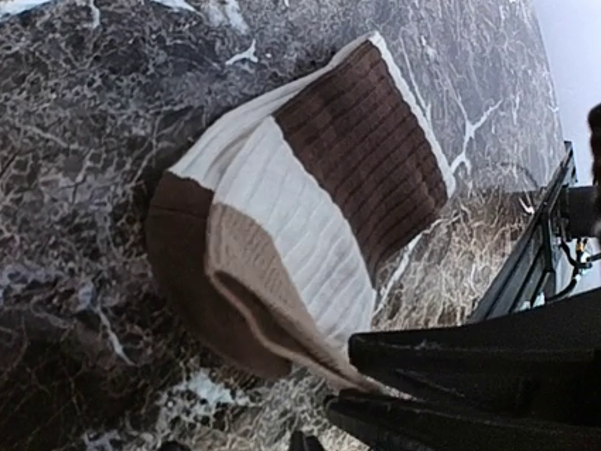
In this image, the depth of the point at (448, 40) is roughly 30 cm.
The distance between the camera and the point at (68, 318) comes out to 11 cm.
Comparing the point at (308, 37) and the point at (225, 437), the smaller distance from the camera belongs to the point at (225, 437).
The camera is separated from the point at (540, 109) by 52 cm.
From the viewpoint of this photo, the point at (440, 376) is 13 cm away.
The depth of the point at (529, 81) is 49 cm.
